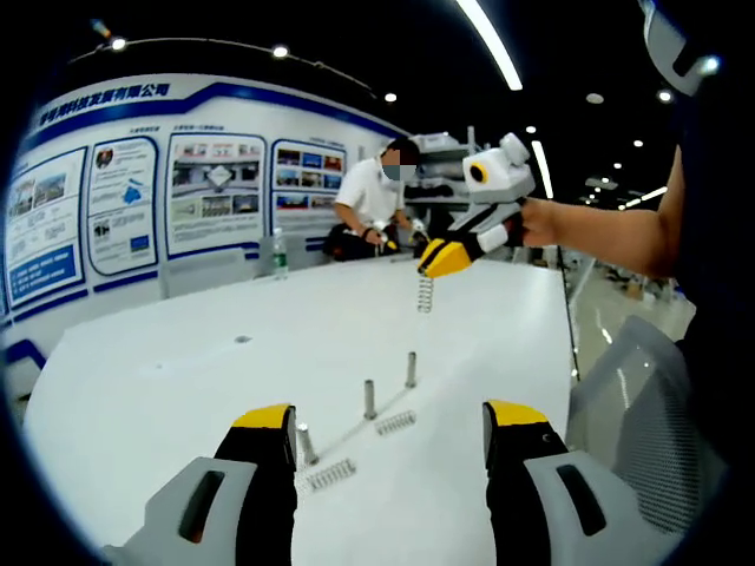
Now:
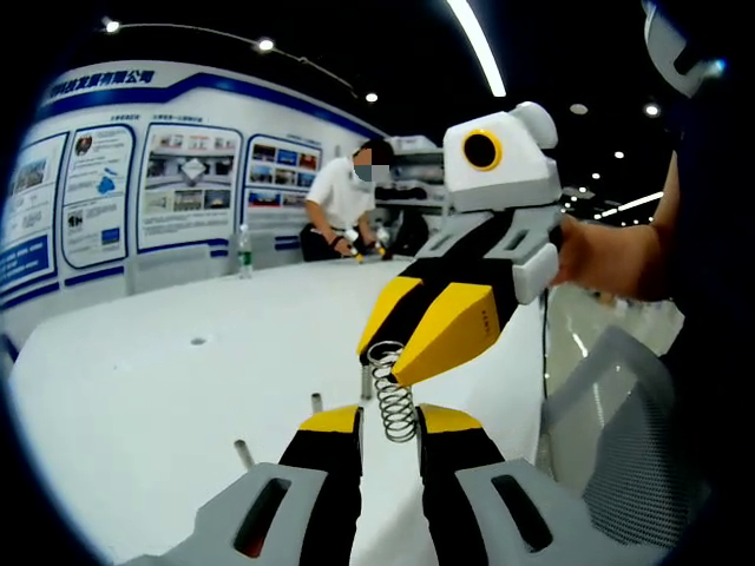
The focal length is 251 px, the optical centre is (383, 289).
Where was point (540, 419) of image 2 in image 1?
[571, 402]
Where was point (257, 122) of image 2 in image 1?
[279, 127]
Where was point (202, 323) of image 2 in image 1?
[241, 323]
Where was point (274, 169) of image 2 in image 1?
[300, 172]
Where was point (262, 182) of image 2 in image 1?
[289, 185]
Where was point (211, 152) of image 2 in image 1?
[236, 159]
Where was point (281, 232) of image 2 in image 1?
[311, 234]
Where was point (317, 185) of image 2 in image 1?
[347, 187]
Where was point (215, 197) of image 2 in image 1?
[243, 202]
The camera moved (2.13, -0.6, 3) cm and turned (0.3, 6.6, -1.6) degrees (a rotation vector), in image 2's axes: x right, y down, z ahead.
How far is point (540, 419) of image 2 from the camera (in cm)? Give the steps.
Same point in image 1: (571, 402)
Lens distortion: too large to triangulate
Depth ≈ 28.0 cm
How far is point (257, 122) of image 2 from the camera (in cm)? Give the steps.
Same point in image 1: (279, 127)
Lens distortion: too large to triangulate
Depth ≈ 182.1 cm
